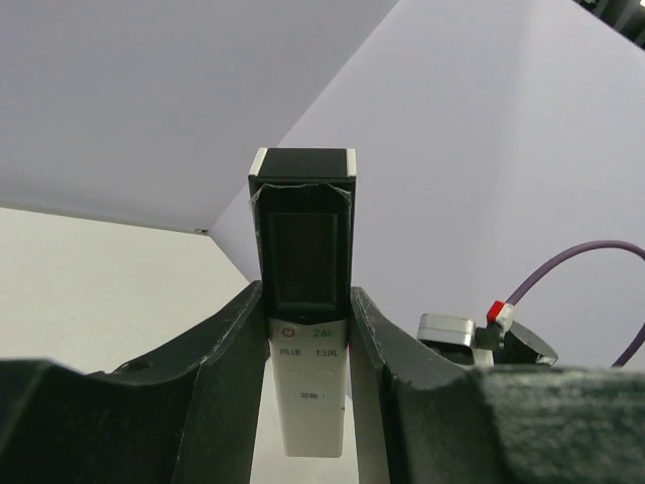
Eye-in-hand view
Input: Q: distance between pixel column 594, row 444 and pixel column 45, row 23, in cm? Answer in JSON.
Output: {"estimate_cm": 63.5}
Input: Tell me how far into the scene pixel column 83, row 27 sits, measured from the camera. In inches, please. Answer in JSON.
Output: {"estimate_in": 19.8}
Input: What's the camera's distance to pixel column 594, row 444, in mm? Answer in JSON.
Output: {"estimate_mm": 30}
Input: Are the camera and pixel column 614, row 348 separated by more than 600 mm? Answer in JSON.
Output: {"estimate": true}
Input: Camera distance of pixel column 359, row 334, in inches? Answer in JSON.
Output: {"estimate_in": 3.9}
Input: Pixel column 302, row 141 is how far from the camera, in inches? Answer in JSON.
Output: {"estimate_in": 38.5}
